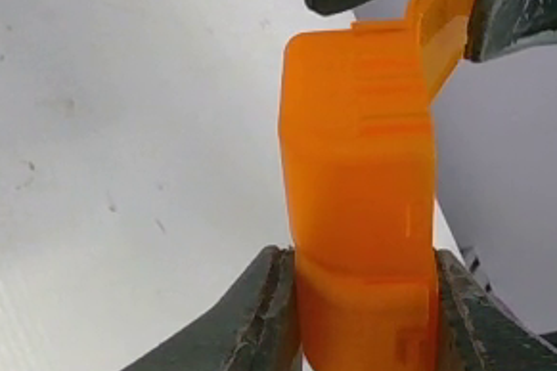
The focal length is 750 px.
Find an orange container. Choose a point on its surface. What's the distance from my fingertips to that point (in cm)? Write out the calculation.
Where the fingertips would meet: at (366, 265), depth ≈ 14.9 cm
Orange container: at (358, 85), depth ≈ 11.0 cm
Forward = object depth - fingertip depth = 11.0 - 14.9 = -3.9 cm
Right of the fingertips ≈ -0.1 cm
Down from the fingertips ≈ -3.1 cm
Distance = √(forward² + right² + down²) = √((-3.9)² + (-0.1)² + (-3.1)²) = 5.0 cm
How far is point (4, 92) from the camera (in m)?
0.30
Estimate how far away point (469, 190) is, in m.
0.75
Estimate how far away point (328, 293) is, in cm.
11.4
